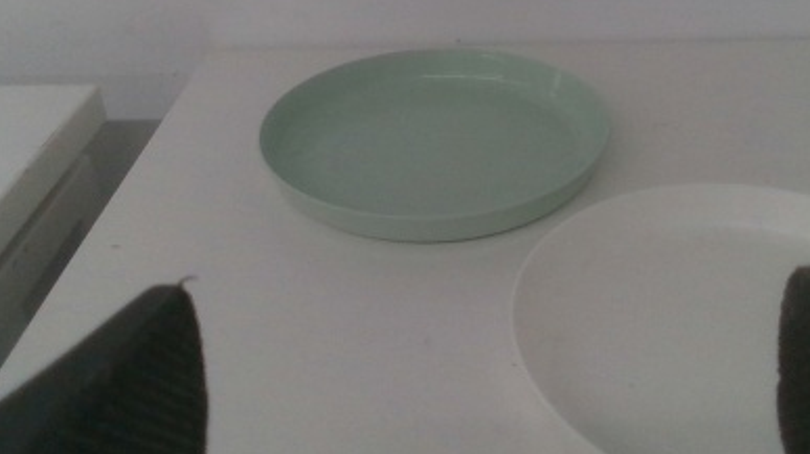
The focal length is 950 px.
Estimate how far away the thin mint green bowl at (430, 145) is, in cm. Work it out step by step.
True span ~ 18.7 cm
Opposite edges: (260, 145), (603, 145)
Span in pixels = 603 - 260 = 343 px
Distance from the camera = focal length * true span / span in pixels = 950 * 18.7 / 343 = 51.8 cm
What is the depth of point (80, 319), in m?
0.411
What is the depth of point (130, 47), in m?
0.664
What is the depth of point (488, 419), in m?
0.350
